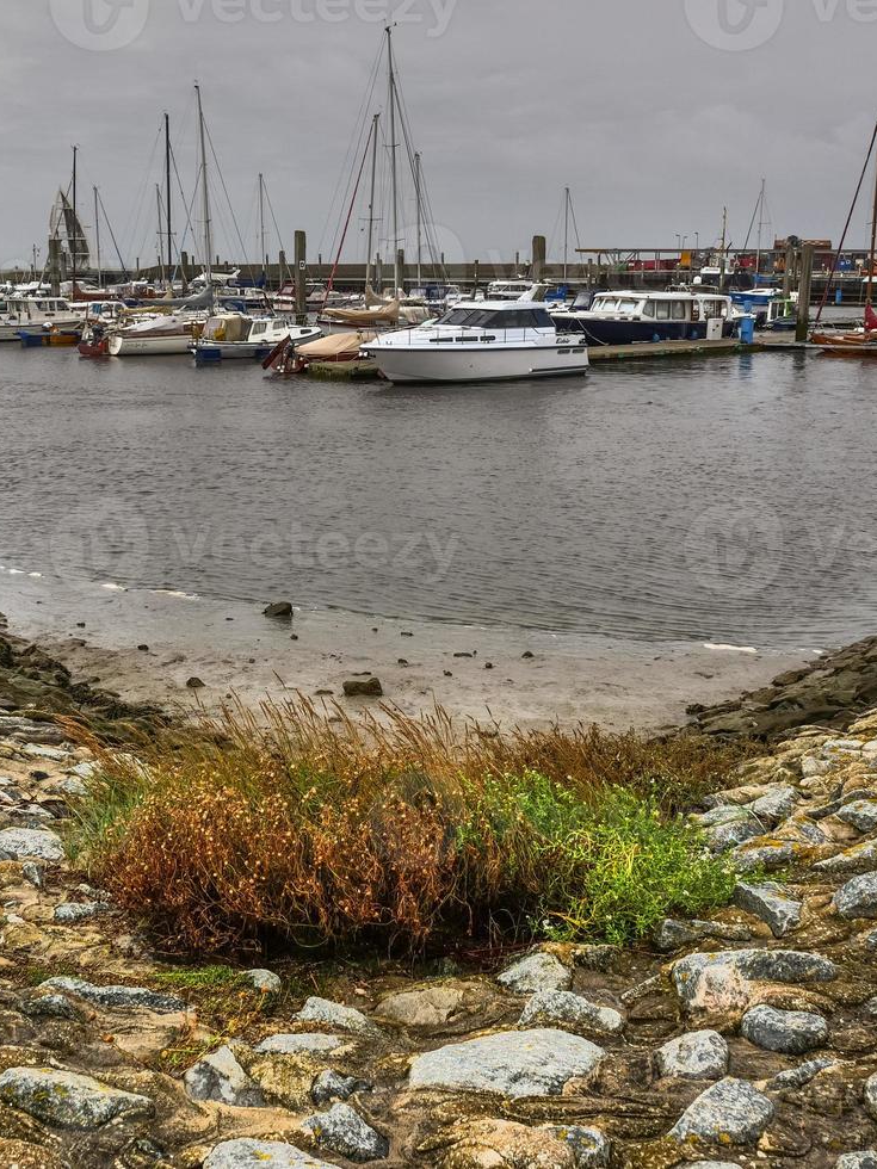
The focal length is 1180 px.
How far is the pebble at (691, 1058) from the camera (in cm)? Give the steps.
Endpoints: (653, 1055), (729, 1055)
True size ≈ 21.9 cm
Size in pixels = 729 − 653 = 76 px
Distance = focal length × true size / size in pixels = 1180 × 21.9 / 76 = 340.0 cm
